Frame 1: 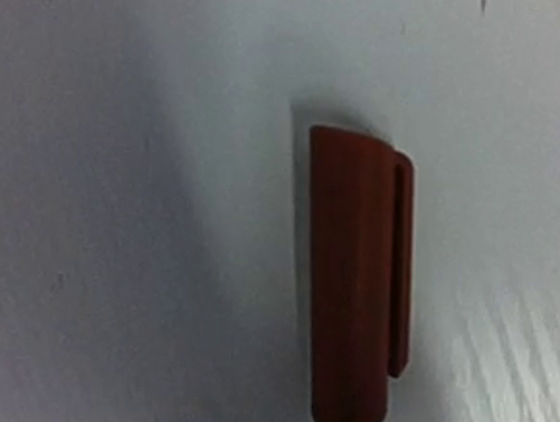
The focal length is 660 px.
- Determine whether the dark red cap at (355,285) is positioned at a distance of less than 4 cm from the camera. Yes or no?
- No.
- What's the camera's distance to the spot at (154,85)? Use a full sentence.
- Looking through the camera, the spot at (154,85) is about 9.7 cm away.
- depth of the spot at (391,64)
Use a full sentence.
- The estimated depth of the spot at (391,64) from the camera is 9.4 cm.
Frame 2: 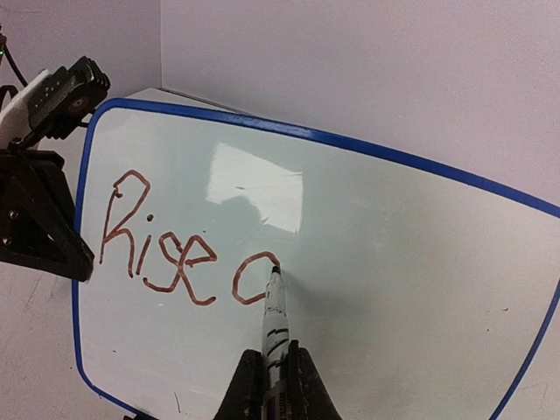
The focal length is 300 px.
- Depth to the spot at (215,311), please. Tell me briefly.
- The depth of the spot at (215,311) is 15.1 cm.
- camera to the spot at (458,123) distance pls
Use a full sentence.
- Along the camera's viewing axis, the spot at (458,123) is 44.4 cm out.
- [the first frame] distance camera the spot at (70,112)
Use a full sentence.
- Measured from the camera, the spot at (70,112) is 9.8 cm away.
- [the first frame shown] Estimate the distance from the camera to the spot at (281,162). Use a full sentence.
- From where the picture was taken, the spot at (281,162) is about 9.6 cm away.
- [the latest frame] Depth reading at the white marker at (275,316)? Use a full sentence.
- The white marker at (275,316) appears at a camera distance of 10.9 cm.
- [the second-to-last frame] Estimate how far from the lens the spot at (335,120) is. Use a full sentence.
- From where the picture was taken, the spot at (335,120) is about 9.5 cm away.
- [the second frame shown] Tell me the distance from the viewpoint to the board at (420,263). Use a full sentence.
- The distance from the camera to the board at (420,263) is 13.2 cm.
